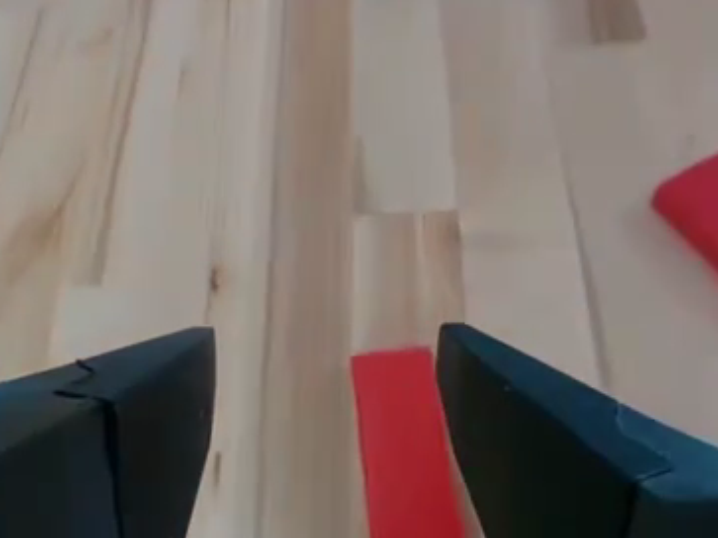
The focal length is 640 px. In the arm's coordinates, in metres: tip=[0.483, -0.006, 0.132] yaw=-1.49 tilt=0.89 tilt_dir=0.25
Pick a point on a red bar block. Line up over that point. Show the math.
Red bar block: pixel (404, 455)
Spot straight below the gripper: (375, 480)
Offset right in the image: about 0.011 m
Offset up in the image: about 0.007 m
Image right, in the arm's axes = (cos(yaw), sin(yaw)) = (cos(-1.49), sin(-1.49)) = (0.081, -0.997)
Image up, in the arm's axes = (-sin(yaw), cos(yaw)) = (0.997, 0.081)
Move = offset right * image right + offset up * image up = 0.011 * (0.081, -0.997) + 0.007 * (0.997, 0.081) = (0.008, -0.010) m
New position = tip + move = (0.483, -0.006) + (0.008, -0.010) = (0.491, -0.016) m
Distance to move = sqrt(0.008^2 + (-0.010)^2) = 0.013 m
Already lined up (within 0.02 m)? 0.013 < 0.02, so yes
